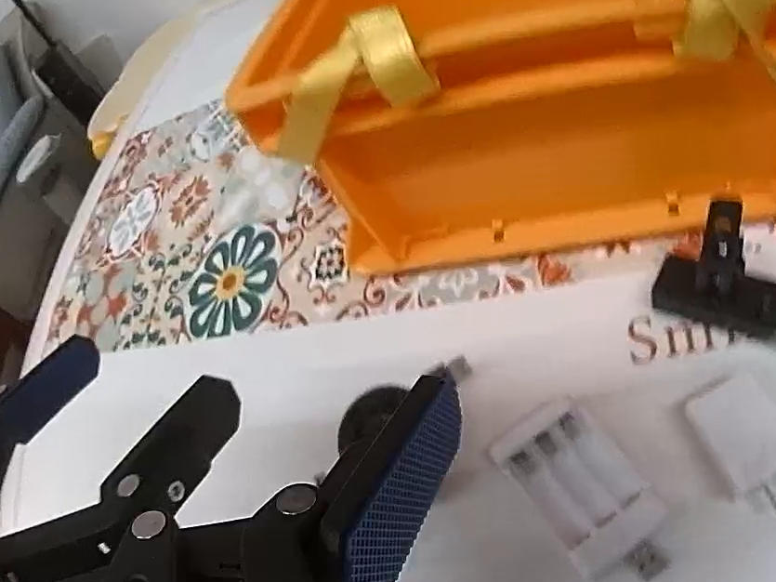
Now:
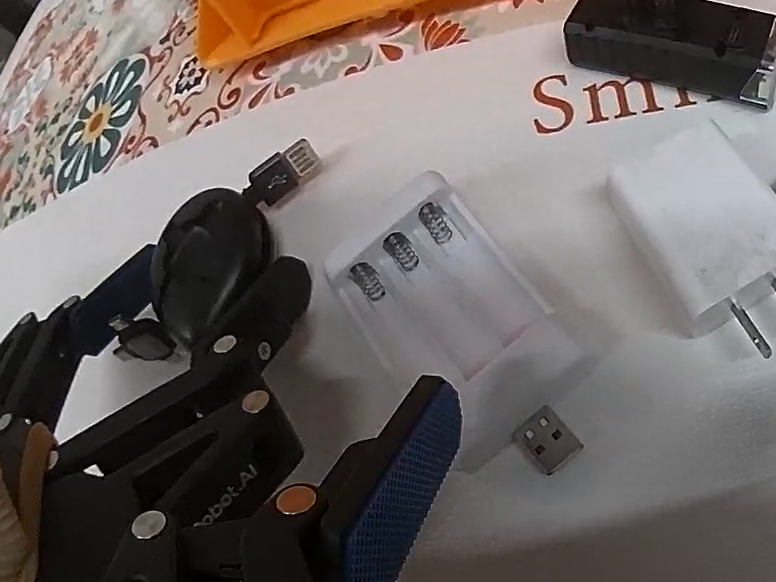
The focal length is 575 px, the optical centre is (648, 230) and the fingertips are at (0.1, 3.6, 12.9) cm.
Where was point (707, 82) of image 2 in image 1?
[747, 327]
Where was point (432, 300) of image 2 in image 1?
[569, 476]
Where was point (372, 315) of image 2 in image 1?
[527, 485]
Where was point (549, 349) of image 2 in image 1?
[649, 510]
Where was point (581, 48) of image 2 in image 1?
[660, 299]
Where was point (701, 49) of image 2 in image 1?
[745, 313]
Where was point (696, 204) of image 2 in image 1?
[741, 426]
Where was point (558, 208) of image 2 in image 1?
[649, 419]
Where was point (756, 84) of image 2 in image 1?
out of view
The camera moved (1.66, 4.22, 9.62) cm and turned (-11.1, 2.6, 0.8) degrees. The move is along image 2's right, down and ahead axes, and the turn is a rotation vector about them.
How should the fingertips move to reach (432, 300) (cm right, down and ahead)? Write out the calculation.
Same point in image 1: (569, 476)
Lens distortion: large, but it has little effect on this depth
Corrected for the turn = (569, 476) rotated by (11.1, -2.6, -0.8) degrees = (550, 355)
Disparity in x = 550 - 432 = 118 px
Pixels from centre = 550 - 648 = -98 px
Depth = (focal length × move right - pixels from centre × move ahead) / disparity = (575 × 1.66 - (-98) × 9.62) / 118 = (954.5 - (-942.76)) / 118 = 1897.26 / 118 = 16.1 cm
Right of the camera ≈ -6.4 cm
Down from the camera ≈ 2.1 cm
Offset = (right, down, depth) - fingertips = (-6.4, 2.1, 16.1) - (0.1, 3.6, 12.9) = (-6.5, -1.5, 3.2) cm
Between the fingers? no
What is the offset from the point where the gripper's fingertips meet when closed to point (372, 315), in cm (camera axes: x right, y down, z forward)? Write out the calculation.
Same point in image 1: (527, 485)
Lens distortion: too large to triangulate
Estimated depth ≈ 15.2 cm
Right of the camera ≈ -8.0 cm
Down from the camera ≈ 2.5 cm
Offset = (right, down, depth) - fingertips = (-8.0, 2.5, 15.2) - (0.1, 3.6, 12.9) = (-8.1, -1.1, 2.3) cm
Between the fingers? no
